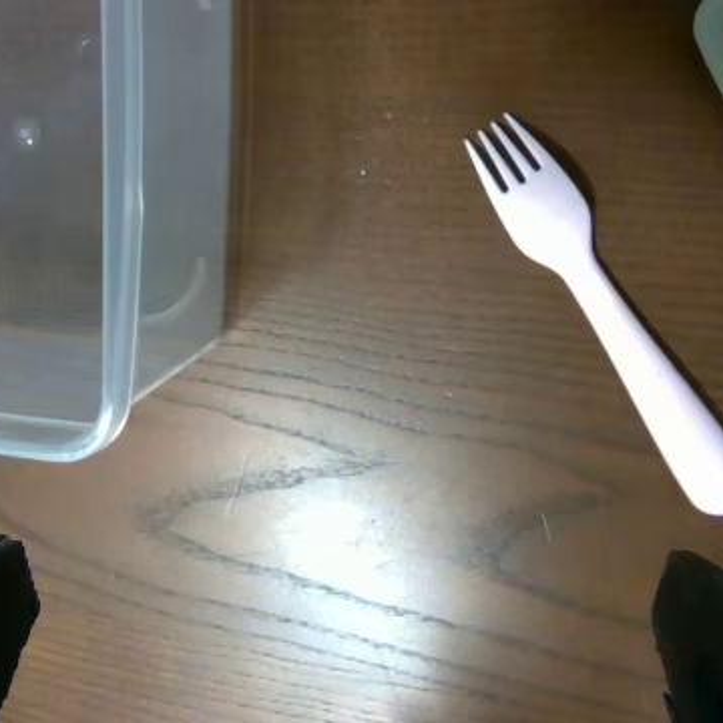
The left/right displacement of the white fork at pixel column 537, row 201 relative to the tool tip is 6.6 centimetres right.
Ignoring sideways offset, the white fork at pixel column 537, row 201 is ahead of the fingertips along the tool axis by 14.6 centimetres.
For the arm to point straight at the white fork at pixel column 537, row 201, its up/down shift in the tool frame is 2.9 centimetres up.
